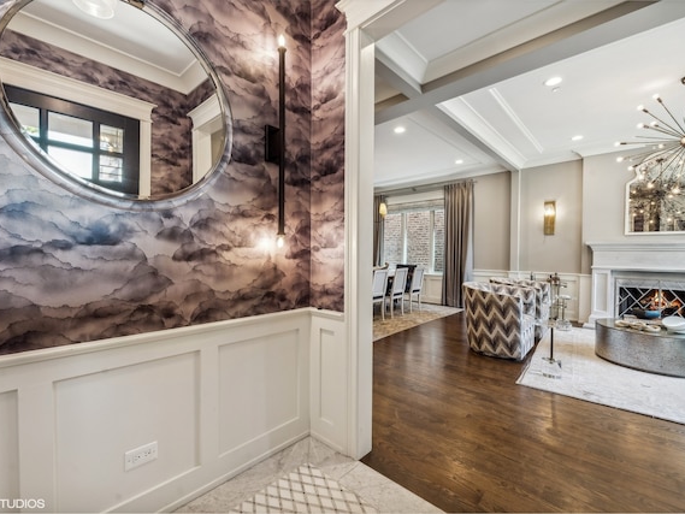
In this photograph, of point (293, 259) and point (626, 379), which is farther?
point (626, 379)

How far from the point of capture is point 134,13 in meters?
1.29

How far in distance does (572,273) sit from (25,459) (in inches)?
277

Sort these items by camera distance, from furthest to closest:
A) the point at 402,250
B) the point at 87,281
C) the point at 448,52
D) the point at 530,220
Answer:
the point at 402,250 → the point at 530,220 → the point at 448,52 → the point at 87,281

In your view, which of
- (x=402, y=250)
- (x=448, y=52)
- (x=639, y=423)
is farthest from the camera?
(x=402, y=250)

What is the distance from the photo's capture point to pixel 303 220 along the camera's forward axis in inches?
78.3

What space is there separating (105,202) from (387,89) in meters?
3.23

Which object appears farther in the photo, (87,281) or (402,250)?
(402,250)

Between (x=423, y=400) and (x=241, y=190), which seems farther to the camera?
(x=423, y=400)

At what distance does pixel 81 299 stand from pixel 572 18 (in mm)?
3624

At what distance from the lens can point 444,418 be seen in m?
2.33

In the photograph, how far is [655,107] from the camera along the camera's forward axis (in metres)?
3.93

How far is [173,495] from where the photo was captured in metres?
1.42

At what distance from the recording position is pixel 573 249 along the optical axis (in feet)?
18.7

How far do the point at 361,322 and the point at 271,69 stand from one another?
5.29 ft

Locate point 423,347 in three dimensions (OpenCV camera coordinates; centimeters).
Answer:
(104, 118, 405)

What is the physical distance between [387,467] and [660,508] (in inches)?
51.2

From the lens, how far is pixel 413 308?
21.9 feet

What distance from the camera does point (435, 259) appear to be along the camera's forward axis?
7541mm

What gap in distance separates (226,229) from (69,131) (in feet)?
2.38

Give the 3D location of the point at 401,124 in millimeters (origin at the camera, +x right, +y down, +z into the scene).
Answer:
(841, -1920, 4467)

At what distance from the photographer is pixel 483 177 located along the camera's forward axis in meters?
6.72

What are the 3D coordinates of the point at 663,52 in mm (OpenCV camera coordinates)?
(2885, -1844, 2872)
